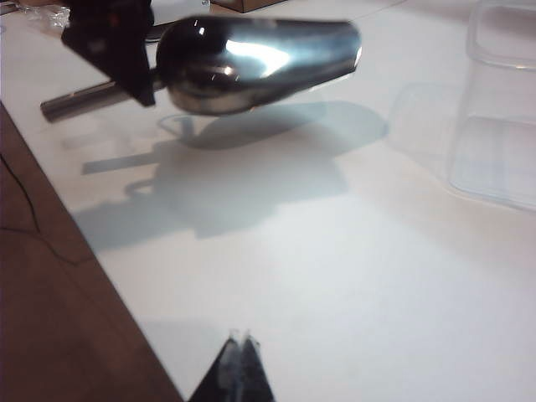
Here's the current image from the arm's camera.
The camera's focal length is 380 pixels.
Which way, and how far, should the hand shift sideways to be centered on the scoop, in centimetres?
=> Left: 3 cm
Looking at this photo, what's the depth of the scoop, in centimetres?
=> Around 27 cm
